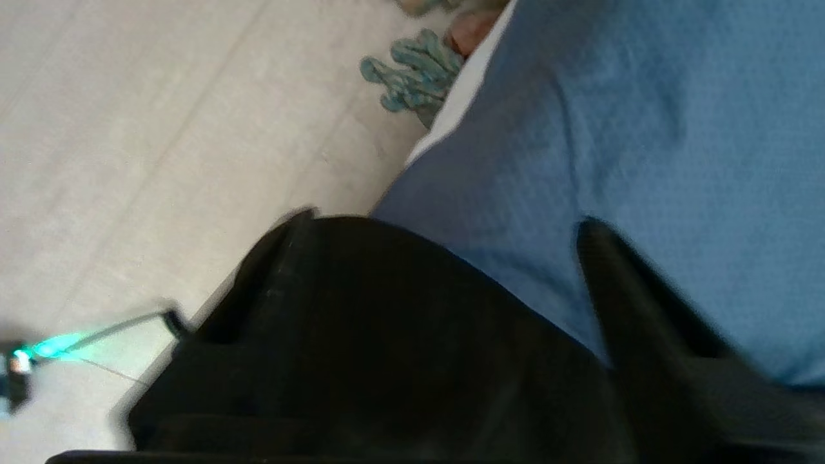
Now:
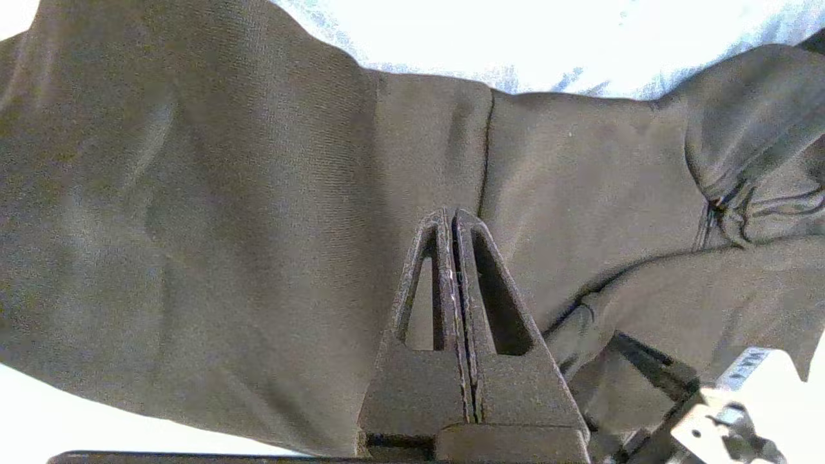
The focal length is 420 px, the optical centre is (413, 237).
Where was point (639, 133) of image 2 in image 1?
out of view
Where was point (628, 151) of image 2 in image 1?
out of view
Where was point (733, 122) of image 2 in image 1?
out of view
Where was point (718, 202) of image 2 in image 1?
out of view
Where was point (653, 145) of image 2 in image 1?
out of view
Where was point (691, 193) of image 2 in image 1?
out of view
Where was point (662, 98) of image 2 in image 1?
out of view
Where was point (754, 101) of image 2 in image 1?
out of view
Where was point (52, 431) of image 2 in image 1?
out of view
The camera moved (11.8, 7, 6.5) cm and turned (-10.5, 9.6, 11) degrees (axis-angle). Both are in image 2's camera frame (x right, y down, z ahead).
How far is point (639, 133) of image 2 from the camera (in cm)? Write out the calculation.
Same point in image 1: out of view, so can't triangulate
Depth by eye ≈ 28.1 cm
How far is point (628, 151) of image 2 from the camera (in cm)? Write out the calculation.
Same point in image 1: out of view, so can't triangulate
Depth by eye ≈ 28.4 cm
